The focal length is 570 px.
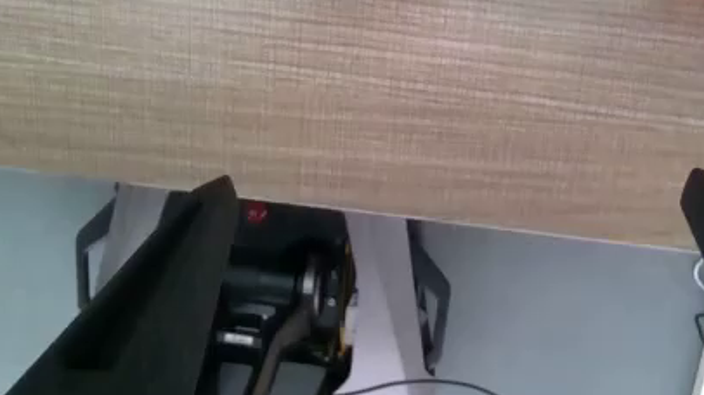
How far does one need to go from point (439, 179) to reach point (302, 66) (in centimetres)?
8.7

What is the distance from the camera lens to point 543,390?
1068 mm

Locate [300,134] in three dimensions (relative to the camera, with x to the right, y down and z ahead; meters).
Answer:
(-0.024, -0.032, 0.290)

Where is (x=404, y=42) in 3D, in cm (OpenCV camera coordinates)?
(2.6, -7.4, 27.3)

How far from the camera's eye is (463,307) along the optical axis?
1069 mm

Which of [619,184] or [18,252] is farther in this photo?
[18,252]

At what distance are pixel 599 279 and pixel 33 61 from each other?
96.8 centimetres

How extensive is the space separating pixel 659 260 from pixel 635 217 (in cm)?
84.1

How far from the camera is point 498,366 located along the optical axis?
107.7cm

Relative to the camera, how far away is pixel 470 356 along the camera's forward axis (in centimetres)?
108.3

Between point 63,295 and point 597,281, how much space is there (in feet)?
3.360

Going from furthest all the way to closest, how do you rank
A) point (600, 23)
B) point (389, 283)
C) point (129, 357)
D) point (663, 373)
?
point (663, 373), point (389, 283), point (600, 23), point (129, 357)

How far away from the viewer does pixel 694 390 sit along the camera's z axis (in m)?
1.019

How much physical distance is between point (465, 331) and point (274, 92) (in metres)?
0.887

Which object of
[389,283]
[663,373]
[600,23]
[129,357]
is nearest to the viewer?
[129,357]

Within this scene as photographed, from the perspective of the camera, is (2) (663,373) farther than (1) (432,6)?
Yes

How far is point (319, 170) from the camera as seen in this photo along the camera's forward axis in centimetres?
29.1

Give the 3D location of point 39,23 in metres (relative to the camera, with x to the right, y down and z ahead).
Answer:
(-0.154, -0.086, 0.303)

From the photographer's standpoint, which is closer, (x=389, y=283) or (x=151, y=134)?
(x=151, y=134)

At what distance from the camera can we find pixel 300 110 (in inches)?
11.33

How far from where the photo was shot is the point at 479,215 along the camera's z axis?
0.925 ft

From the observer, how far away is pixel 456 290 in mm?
1066

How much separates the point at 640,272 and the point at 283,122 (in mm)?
925
